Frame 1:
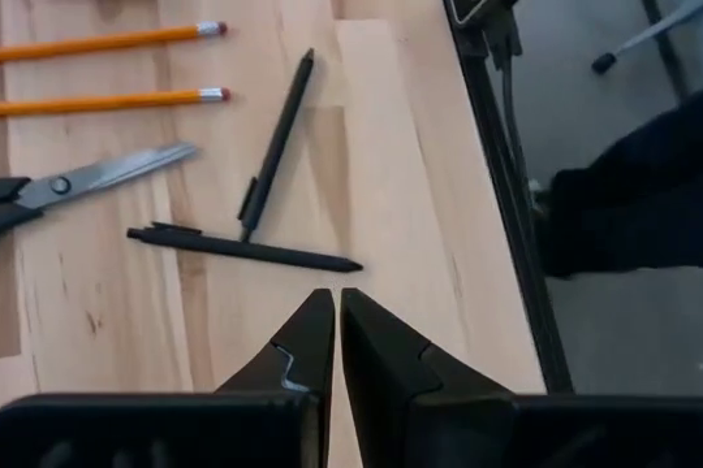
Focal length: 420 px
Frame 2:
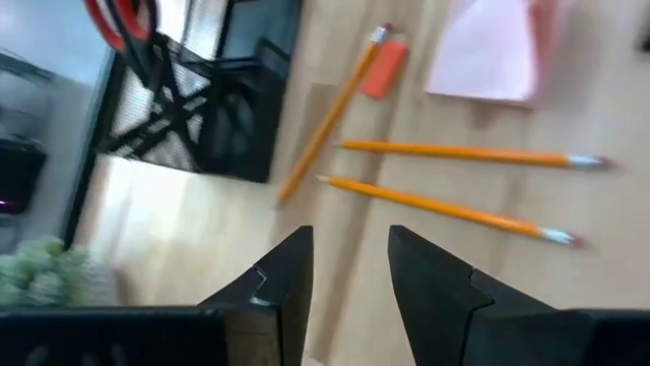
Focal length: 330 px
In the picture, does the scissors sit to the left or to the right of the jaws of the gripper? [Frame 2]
Left.
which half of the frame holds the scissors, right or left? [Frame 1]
Left.
